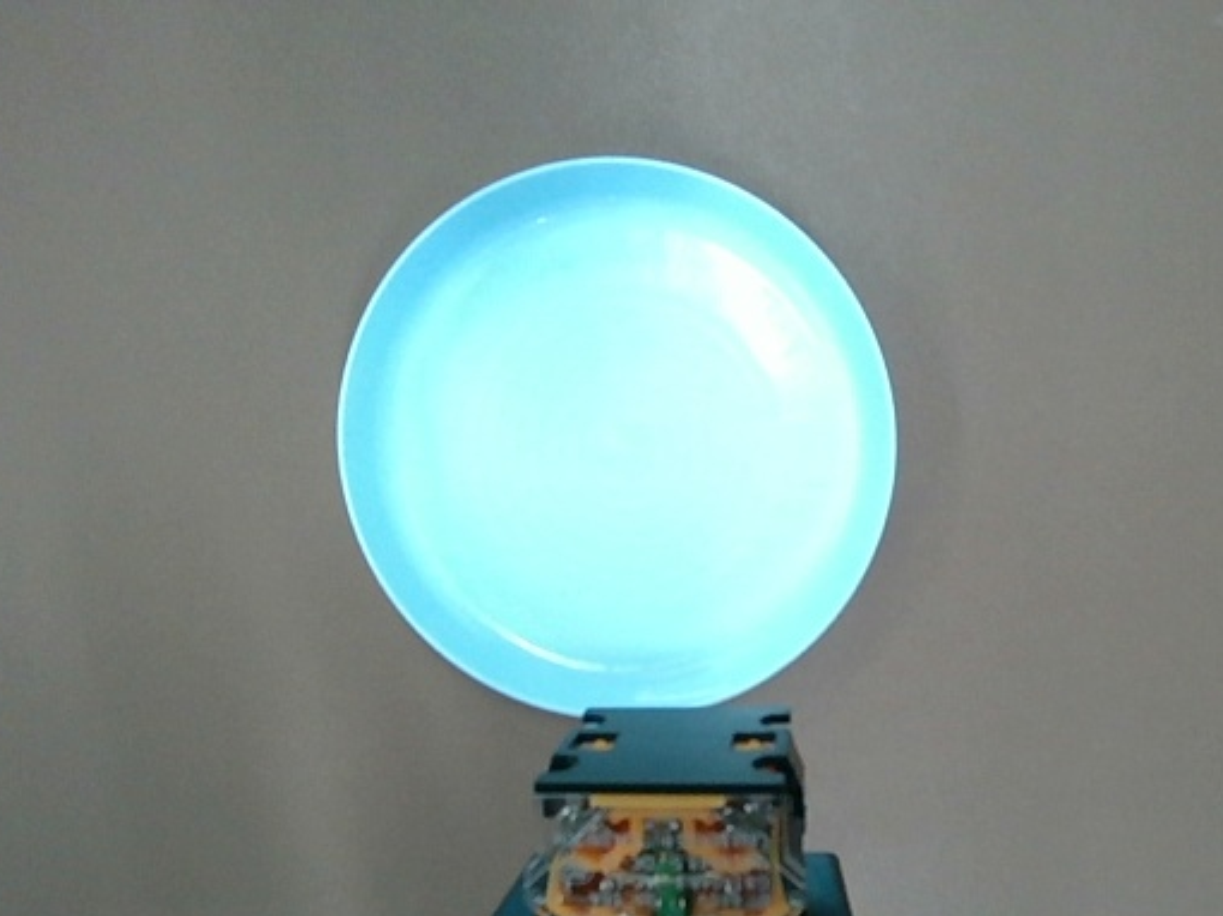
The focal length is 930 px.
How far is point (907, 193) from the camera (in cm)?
32.4
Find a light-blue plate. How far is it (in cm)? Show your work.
Location: (617, 425)
Endpoints: (339, 454), (893, 413)
Span in the image = √((893 − 339)² + (454 − 413)²) = 556 px
Physical span ≈ 18.6 cm
Distance = focal length × physical span / span in the image = 930 × 18.6 / 556 = 31.1 cm
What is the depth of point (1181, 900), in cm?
37.3
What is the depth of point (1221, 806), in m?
0.368
